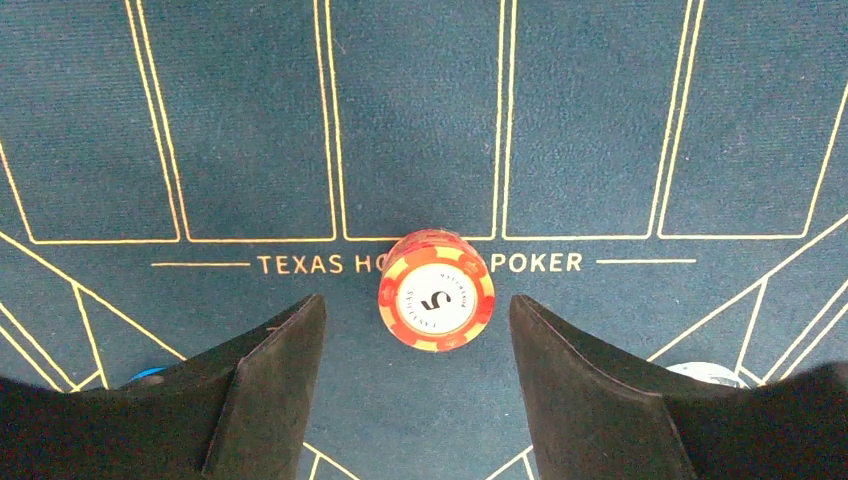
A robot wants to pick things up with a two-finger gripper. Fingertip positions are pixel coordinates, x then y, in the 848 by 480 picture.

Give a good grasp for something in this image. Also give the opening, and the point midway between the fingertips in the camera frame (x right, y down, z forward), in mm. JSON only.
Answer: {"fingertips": [[359, 278], [511, 269]], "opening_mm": 60, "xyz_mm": [3, 11, 169]}

